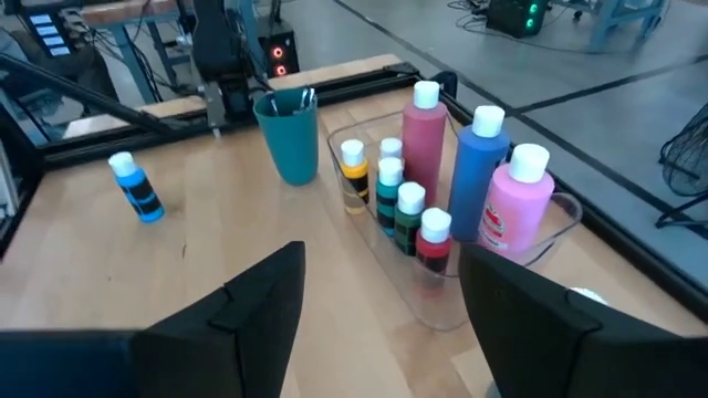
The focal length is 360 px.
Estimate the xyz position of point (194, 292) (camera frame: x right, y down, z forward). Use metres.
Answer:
(-0.181, 0.110, 0.412)

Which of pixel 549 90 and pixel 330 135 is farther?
pixel 549 90

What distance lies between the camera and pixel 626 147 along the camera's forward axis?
1.934 m

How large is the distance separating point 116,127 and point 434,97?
1.995 feet

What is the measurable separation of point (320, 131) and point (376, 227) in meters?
0.265

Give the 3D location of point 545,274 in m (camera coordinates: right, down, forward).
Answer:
(0.216, 0.087, 0.398)

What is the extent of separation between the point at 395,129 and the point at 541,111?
6.680 ft

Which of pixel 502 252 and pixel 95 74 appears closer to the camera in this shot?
pixel 502 252

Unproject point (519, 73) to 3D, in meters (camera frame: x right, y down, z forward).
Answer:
(1.263, -0.931, 2.702)

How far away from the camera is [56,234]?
0.496 meters

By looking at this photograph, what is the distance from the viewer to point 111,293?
0.417 metres

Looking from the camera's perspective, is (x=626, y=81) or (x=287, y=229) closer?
(x=287, y=229)

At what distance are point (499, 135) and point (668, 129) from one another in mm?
2371

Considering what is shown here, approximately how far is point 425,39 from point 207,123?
125.89 inches

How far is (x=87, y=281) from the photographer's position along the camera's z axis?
433mm

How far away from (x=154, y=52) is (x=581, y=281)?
346.6cm

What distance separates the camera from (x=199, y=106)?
748mm

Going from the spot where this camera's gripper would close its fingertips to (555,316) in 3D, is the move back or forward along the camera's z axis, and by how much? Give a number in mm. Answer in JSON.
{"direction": "back", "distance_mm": 45}

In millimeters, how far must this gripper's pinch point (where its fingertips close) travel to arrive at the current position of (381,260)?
325

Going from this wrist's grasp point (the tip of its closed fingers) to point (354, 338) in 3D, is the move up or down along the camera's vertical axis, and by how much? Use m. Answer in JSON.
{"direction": "down", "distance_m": 0.123}

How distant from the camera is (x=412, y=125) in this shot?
1.350 feet

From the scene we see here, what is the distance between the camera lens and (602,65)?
2.701 meters

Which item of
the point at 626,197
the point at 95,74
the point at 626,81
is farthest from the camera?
the point at 626,81

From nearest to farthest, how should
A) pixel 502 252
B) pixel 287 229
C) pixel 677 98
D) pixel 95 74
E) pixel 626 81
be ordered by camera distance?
pixel 502 252, pixel 287 229, pixel 95 74, pixel 677 98, pixel 626 81

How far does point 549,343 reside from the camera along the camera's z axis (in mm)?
66

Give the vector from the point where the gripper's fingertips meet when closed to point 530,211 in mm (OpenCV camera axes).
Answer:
(140, -6, 193)

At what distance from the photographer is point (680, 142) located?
1.675m
